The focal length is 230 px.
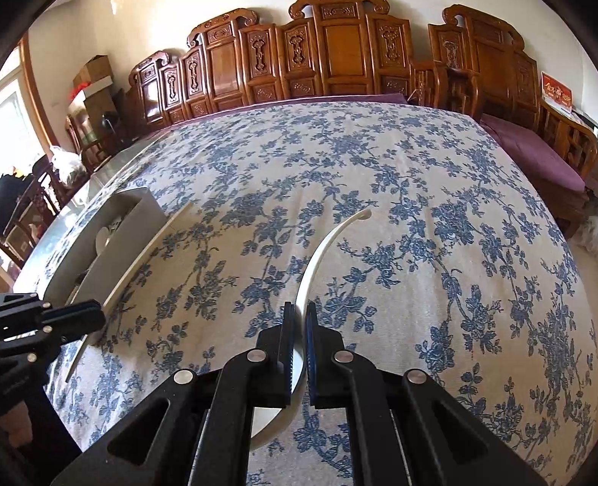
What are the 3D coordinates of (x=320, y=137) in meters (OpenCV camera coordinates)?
(0.037, -0.182, 0.374)

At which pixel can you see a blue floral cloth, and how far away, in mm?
[415,224], 207 mm

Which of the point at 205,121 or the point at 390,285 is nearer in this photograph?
the point at 390,285

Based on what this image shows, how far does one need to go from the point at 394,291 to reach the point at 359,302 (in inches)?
1.14

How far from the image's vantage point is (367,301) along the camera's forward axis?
165 millimetres

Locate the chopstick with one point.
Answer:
(135,266)

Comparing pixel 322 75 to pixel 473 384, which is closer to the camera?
pixel 473 384

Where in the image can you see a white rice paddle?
(327, 243)

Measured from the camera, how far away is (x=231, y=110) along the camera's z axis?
3.771ft

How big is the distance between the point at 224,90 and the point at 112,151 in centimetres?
104.6

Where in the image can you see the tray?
(130, 213)

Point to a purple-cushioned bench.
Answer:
[536, 156]

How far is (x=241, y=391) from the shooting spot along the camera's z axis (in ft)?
0.193

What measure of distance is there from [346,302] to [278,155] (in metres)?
0.263

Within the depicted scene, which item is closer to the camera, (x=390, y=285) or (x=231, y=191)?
(x=390, y=285)

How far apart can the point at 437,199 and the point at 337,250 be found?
0.446 ft

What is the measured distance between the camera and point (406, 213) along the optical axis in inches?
8.67

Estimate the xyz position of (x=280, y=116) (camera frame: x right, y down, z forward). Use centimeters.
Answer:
(-4.4, -30.2, 50.3)

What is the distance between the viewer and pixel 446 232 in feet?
0.640

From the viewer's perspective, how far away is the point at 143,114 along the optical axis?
1.374 metres

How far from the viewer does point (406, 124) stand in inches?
15.23

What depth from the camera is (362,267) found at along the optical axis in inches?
7.35
